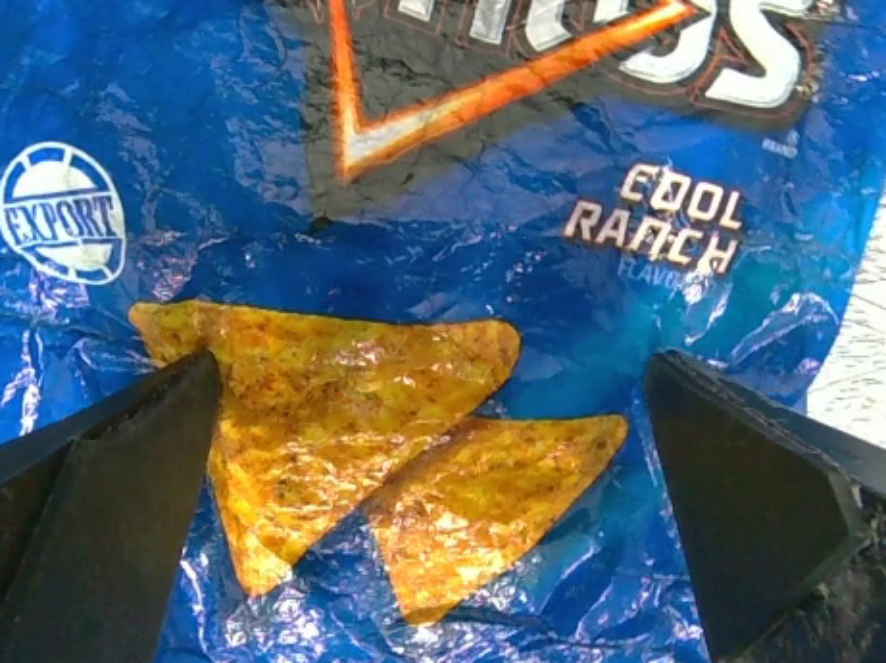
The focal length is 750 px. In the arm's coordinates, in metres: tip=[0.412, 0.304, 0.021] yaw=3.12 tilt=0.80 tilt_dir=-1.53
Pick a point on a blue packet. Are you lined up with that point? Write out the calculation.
Blue packet: pixel (443, 114)
Spot straight below the gripper: (425, 363)
Offset right in the image ≈ 0.004 m
Offset up in the image ≈ 0.047 m
Image right, in the arm's axes = (cos(yaw), sin(yaw)) = (cos(3.12), sin(3.12)) = (-1.000, 0.022)
Image up, in the arm's axes = (-sin(yaw), cos(yaw)) = (-0.022, -1.000)
Move = offset right × image right + offset up × image up = 0.004 × (-1.000, 0.022) + 0.047 × (-0.022, -1.000) = (-0.005, -0.047) m
New position = tip + move = (0.412, 0.304) + (-0.005, -0.047) = (0.407, 0.257) m
Length of the move = √((-0.005)² + (-0.047)²) = 0.047 m
Lined up (within 0.02 m)? 0.047 ≥ 0.02, so no
